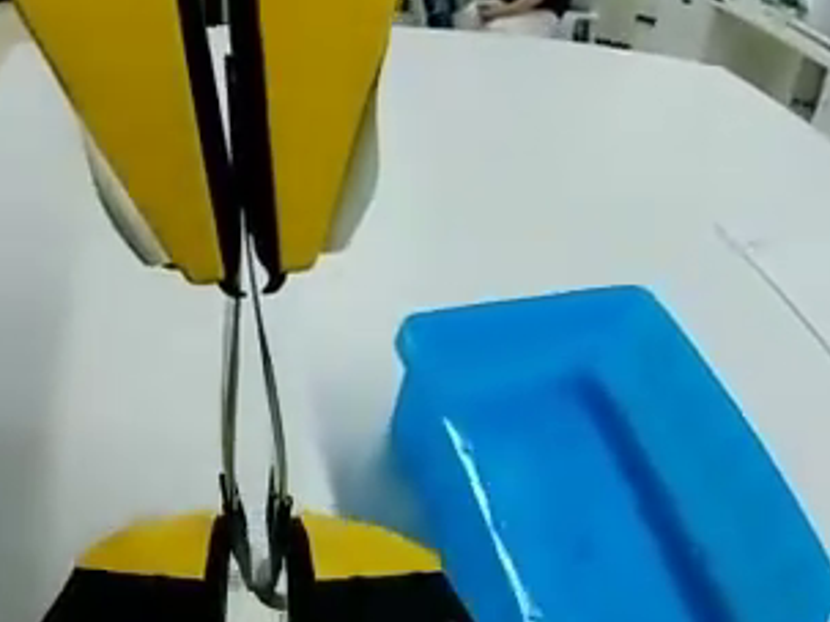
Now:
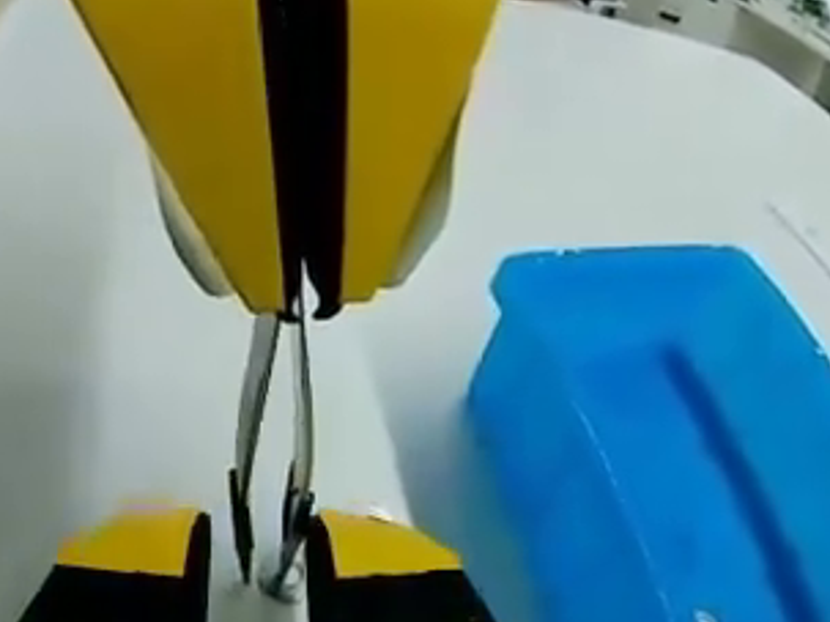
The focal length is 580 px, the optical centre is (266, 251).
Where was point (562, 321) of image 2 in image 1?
[468, 366]
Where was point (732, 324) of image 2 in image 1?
[638, 356]
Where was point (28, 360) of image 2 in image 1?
[36, 413]
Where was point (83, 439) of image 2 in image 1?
[83, 475]
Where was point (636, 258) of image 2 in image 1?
[532, 310]
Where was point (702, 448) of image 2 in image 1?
[611, 465]
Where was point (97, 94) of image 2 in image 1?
[80, 166]
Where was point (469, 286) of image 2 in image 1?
hidden
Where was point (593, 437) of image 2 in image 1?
[465, 466]
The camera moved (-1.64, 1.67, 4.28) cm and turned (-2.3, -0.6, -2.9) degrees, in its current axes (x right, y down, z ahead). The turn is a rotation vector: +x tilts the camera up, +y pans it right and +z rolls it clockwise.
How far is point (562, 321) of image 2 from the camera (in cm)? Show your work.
Match in image 1: (468, 366)
Lens distortion: too large to triangulate
Depth ~ 16.2 cm
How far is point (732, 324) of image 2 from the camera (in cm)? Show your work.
Match in image 1: (638, 356)
Lens distortion: too large to triangulate
Depth ~ 16.2 cm
